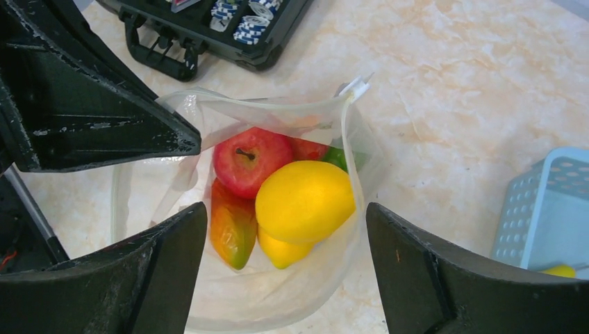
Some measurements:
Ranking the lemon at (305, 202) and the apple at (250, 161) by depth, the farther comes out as the apple.
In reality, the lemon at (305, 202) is three inches wide.
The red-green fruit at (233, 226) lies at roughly ten inches from the camera.
